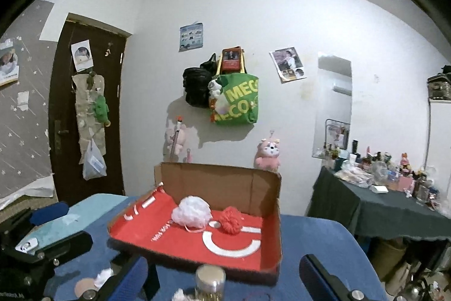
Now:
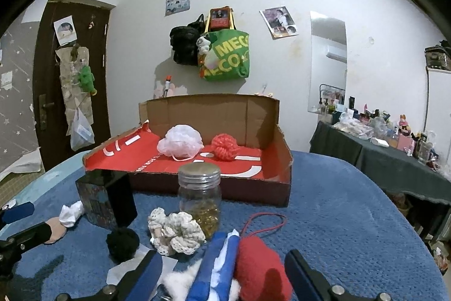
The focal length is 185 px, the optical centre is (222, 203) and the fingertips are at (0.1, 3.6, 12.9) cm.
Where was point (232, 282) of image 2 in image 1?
out of view
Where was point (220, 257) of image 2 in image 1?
out of view
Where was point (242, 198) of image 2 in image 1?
[241, 279]
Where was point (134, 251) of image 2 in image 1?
out of view
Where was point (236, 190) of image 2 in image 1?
[237, 275]
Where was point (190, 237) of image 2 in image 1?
out of view
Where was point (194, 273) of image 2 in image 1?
out of view
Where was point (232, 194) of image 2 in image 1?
[234, 276]
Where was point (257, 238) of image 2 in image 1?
out of view
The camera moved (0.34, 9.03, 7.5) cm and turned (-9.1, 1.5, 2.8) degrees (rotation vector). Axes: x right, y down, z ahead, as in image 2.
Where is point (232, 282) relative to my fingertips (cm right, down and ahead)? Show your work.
Match in image 1: out of view, so can't triangulate
Depth ≈ 13.8 cm
Right of the camera ≈ 0.7 cm
Down from the camera ≈ 6.4 cm
Offset = (right, down, depth) - fingertips = (0.7, 6.4, 13.8) - (0.1, 3.6, 12.9) = (0.6, 2.8, 0.9) cm
Between the fingers? no
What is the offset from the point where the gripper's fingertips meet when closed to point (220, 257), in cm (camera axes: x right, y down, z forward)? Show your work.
Match in image 1: out of view, so can't triangulate
Depth ≈ 14.1 cm
Right of the camera ≈ -0.2 cm
Down from the camera ≈ 4.3 cm
Offset = (right, down, depth) - fingertips = (-0.2, 4.3, 14.1) - (0.1, 3.6, 12.9) = (-0.3, 0.7, 1.2) cm
Between the fingers? maybe
